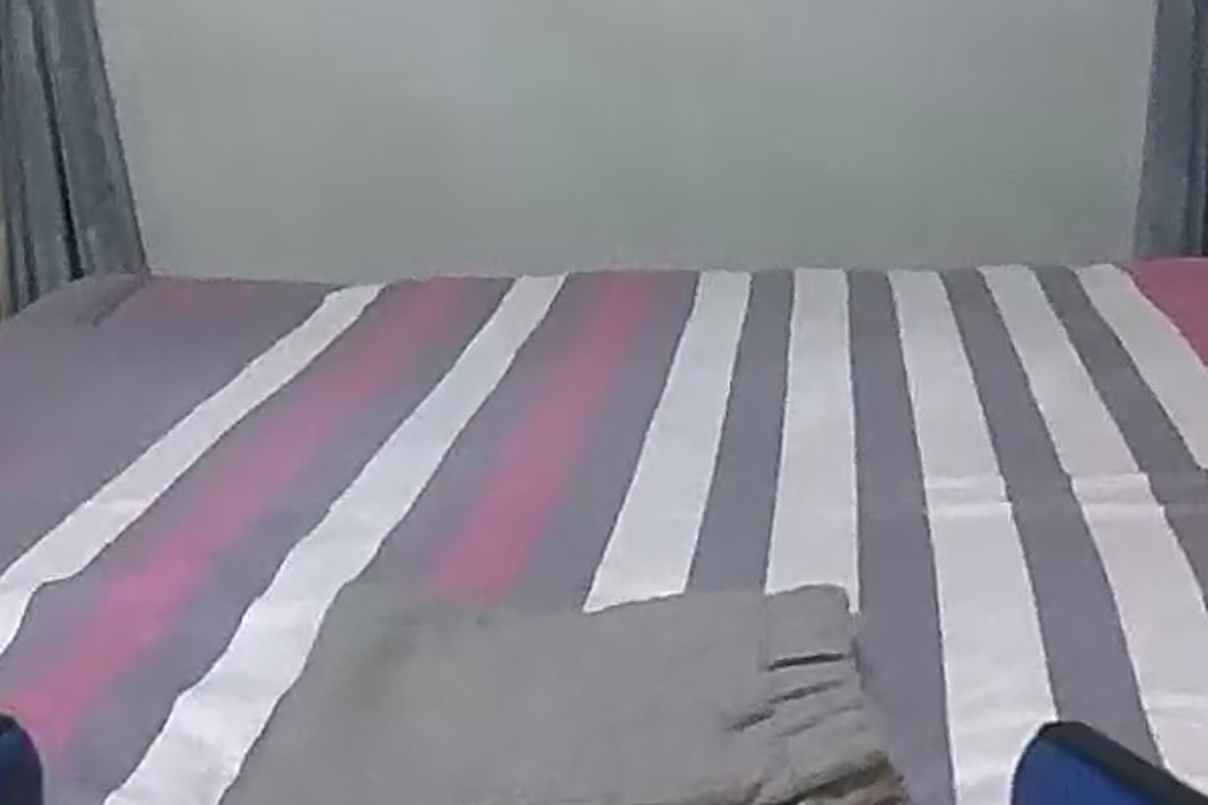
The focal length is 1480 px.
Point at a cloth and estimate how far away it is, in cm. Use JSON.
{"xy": [452, 761], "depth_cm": 64.1}
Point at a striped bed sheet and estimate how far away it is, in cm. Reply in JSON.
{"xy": [1102, 499], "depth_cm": 92.4}
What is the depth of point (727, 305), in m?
1.437
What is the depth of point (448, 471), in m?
1.046
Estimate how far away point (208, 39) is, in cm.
211.3
